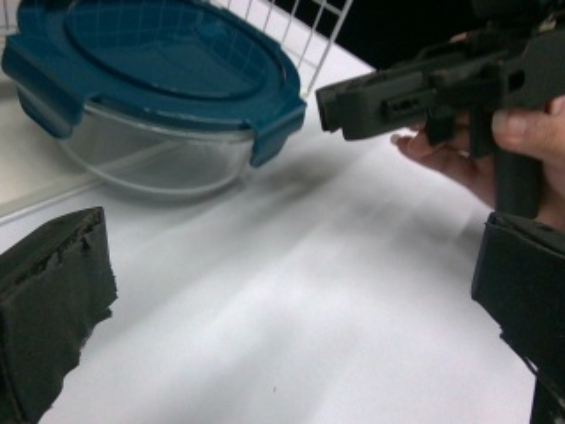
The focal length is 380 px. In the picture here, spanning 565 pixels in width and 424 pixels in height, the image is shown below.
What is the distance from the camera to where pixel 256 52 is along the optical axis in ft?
0.769

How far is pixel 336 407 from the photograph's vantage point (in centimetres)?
18.8

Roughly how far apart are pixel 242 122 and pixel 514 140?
0.478 ft

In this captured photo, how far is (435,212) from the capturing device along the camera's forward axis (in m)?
0.342

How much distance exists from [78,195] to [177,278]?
3.00 inches

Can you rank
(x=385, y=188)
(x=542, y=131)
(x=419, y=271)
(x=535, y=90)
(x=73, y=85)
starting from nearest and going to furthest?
(x=73, y=85), (x=535, y=90), (x=542, y=131), (x=419, y=271), (x=385, y=188)

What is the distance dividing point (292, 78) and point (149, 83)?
90 millimetres

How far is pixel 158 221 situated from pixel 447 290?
204 mm

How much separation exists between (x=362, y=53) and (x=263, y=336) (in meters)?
0.544

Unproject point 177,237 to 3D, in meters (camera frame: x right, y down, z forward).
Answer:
(-0.062, 0.015, 0.221)

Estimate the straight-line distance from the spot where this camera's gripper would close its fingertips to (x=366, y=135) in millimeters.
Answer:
97

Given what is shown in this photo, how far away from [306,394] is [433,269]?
14.9 cm

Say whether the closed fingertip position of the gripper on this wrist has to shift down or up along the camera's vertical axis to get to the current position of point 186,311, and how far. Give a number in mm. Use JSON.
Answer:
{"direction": "down", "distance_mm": 43}

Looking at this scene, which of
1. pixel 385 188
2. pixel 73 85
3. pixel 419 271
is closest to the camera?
pixel 73 85

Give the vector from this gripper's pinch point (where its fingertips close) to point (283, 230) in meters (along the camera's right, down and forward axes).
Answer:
(-0.002, 0.005, 0.144)

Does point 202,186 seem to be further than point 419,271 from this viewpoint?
No

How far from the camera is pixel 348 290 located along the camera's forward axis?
0.243 meters

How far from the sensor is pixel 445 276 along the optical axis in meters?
0.288

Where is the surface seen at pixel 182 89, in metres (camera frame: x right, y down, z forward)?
(-0.047, -0.058, 0.177)

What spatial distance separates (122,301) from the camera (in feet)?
0.598

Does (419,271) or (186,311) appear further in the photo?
(419,271)

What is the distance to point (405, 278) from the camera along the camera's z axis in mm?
270

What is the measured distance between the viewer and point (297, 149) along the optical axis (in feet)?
1.084

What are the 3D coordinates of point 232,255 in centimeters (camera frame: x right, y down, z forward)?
(-3.0, 2.6, 22.7)

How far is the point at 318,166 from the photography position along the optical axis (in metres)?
0.325

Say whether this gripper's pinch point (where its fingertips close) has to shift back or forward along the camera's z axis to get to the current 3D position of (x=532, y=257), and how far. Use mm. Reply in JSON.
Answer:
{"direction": "back", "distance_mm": 36}
